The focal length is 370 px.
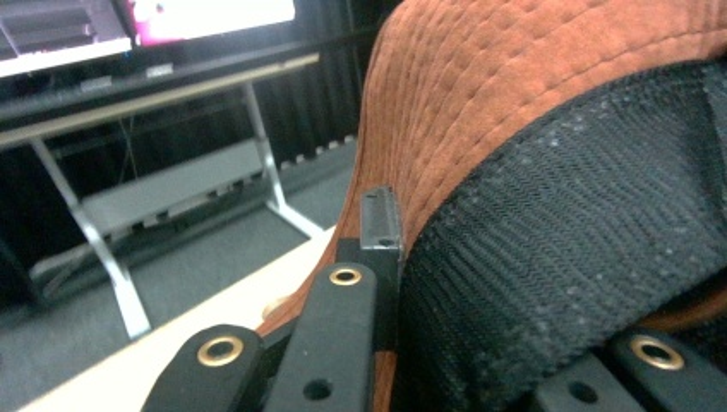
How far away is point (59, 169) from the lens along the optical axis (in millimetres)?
1277

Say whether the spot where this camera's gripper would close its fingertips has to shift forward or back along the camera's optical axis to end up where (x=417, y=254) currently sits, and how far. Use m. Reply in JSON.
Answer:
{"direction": "back", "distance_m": 0.038}

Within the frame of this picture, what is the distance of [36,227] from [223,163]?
31.15 inches

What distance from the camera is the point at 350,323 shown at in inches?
2.42

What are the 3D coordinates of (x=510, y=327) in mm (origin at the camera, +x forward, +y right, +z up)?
(58, 23, -19)

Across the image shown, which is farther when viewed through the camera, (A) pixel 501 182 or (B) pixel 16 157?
(B) pixel 16 157

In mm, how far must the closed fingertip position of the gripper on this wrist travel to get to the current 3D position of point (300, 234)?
1650

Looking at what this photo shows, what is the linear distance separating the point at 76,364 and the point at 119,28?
1.15m

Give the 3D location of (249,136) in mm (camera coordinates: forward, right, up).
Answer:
(1931, -593, 364)

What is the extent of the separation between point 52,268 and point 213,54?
1209mm

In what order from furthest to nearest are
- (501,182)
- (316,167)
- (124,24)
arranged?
(316,167), (124,24), (501,182)

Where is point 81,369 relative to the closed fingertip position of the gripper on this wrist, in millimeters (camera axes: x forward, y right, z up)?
(1090, -930, -525)

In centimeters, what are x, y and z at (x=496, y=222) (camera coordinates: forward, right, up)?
(6.4, 2.3, -0.3)

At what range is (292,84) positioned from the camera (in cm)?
227.1

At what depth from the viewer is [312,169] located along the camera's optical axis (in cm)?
236.6

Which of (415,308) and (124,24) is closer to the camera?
(415,308)

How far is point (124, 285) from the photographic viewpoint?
1.53 m

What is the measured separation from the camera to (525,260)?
0.06 metres

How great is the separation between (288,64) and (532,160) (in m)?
1.26

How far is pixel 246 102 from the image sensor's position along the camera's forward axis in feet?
5.31

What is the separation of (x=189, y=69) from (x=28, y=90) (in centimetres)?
58.4

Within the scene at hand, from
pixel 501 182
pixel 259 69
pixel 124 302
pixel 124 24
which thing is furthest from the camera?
pixel 124 302

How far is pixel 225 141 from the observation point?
6.165 feet

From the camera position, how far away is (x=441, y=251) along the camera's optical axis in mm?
70

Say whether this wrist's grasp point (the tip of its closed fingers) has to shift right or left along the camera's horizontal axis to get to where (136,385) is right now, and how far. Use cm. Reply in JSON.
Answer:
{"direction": "left", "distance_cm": 23.4}

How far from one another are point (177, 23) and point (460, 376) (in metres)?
1.66

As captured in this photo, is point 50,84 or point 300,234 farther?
point 300,234
